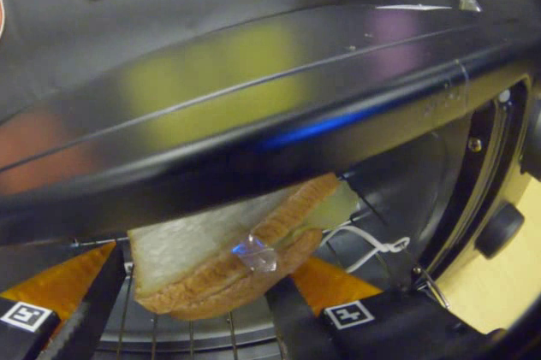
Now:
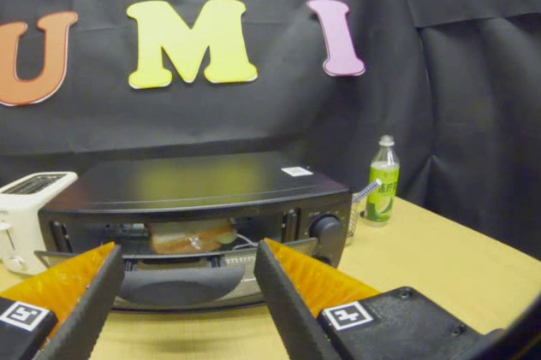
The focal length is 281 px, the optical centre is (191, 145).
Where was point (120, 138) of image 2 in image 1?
[94, 64]
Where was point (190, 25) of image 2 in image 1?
out of view
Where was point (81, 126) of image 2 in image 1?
[41, 65]
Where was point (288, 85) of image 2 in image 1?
out of view
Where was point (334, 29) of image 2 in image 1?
out of view
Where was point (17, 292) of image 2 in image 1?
on the gripper
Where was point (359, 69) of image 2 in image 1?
out of view
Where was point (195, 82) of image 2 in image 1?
out of view
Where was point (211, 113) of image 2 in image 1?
out of view
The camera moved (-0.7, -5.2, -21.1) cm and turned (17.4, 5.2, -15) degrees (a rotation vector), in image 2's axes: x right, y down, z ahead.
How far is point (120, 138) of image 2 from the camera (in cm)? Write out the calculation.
Same point in image 1: (94, 64)
Lens distortion: too large to triangulate
Estimated depth ~ 70.0 cm
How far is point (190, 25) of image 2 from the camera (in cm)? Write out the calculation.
Same point in image 1: out of view, so can't triangulate
Estimated depth ~ 73.6 cm
